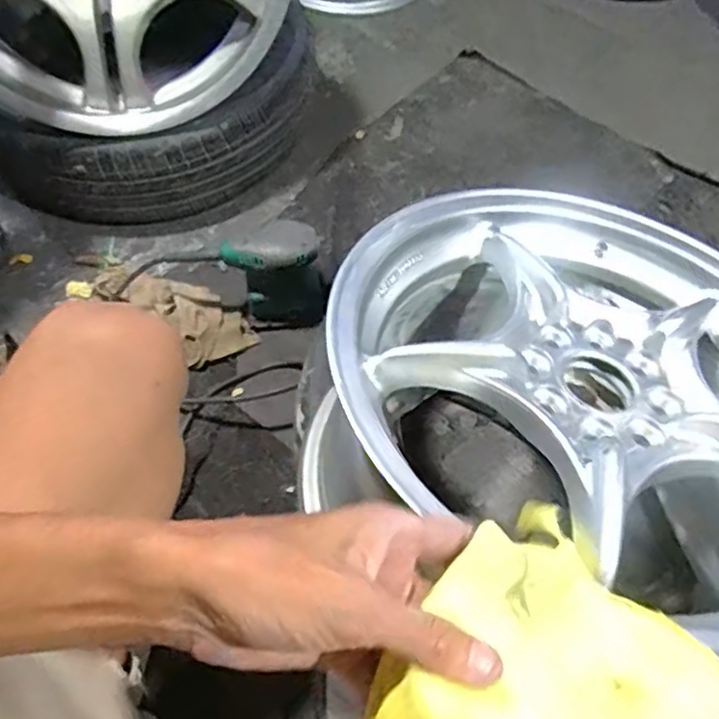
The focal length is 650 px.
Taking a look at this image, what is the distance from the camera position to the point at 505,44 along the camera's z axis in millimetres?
1253

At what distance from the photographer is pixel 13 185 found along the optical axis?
975mm

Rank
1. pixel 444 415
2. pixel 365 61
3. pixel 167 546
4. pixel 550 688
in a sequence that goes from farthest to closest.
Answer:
pixel 365 61 → pixel 444 415 → pixel 550 688 → pixel 167 546

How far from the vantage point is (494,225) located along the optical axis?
1.906ft

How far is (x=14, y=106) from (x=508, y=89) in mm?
772

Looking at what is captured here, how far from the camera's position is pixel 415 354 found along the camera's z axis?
1.462ft

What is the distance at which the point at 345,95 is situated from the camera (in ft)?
3.644

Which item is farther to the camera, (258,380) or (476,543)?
(258,380)

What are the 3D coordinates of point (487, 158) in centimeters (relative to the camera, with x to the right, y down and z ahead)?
(21.2, -33.3, 108.4)

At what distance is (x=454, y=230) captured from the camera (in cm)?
56.1

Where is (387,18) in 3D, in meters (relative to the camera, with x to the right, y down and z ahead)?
(0.053, -0.631, 1.211)

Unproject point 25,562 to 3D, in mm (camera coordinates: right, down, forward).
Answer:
(-135, 82, 264)

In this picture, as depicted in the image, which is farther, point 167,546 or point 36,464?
point 36,464

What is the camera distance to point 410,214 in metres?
0.534

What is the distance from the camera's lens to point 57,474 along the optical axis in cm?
38.2

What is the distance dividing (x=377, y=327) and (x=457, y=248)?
0.126 m

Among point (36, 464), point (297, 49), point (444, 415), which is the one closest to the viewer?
point (36, 464)

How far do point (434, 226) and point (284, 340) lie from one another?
14.44 inches

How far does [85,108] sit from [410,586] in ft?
2.637

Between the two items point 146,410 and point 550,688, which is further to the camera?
point 146,410

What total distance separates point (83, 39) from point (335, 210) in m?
0.403

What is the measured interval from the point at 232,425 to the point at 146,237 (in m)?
0.346

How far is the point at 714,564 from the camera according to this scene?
55.8 cm
